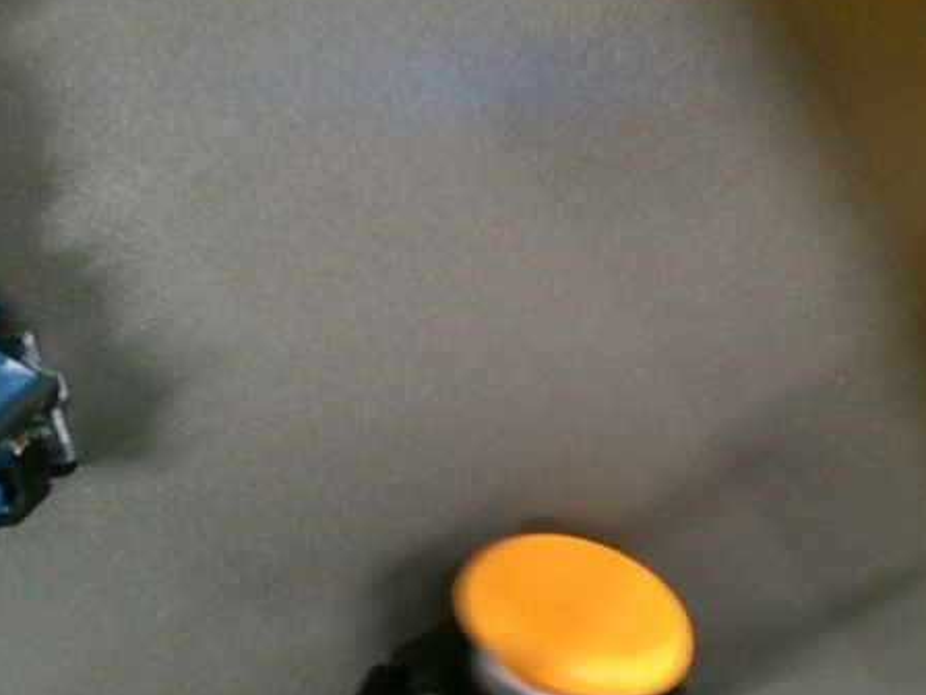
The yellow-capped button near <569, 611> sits 13 cm from the camera.
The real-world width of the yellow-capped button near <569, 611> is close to 4 cm.
